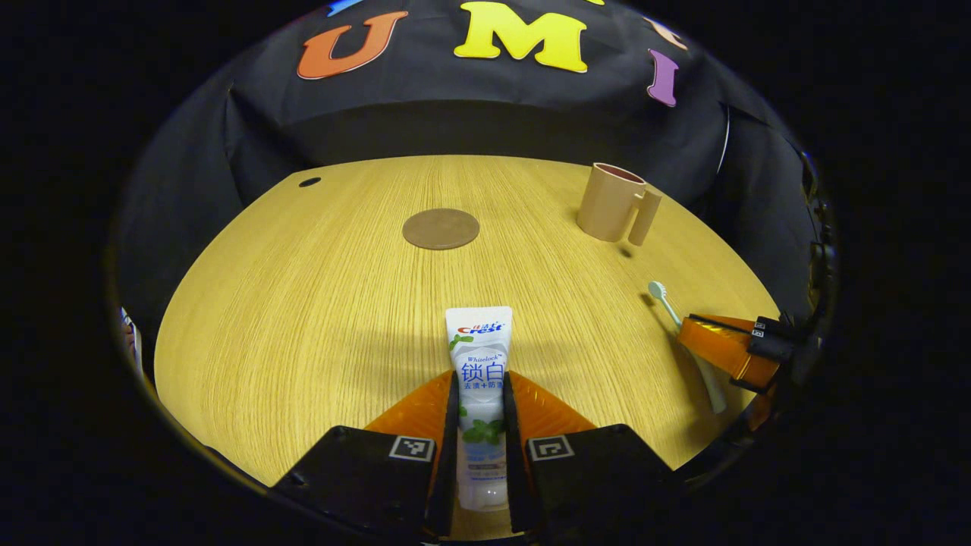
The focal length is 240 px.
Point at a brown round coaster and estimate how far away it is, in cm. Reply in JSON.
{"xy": [440, 228], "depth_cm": 28.4}
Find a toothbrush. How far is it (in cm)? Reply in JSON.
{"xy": [655, 287], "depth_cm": 21.4}
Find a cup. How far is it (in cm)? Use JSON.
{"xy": [618, 196], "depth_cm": 24.3}
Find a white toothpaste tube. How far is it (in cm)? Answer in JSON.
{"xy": [480, 324], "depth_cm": 12.9}
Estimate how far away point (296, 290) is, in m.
0.19
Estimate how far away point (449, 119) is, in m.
0.45
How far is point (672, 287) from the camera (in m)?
0.24
